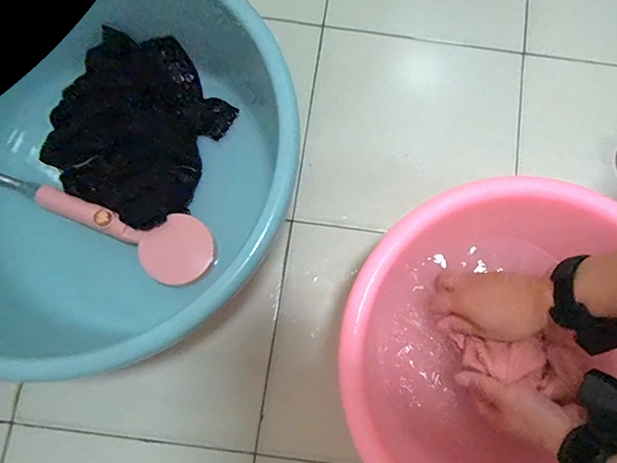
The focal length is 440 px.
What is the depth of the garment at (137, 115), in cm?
57.1
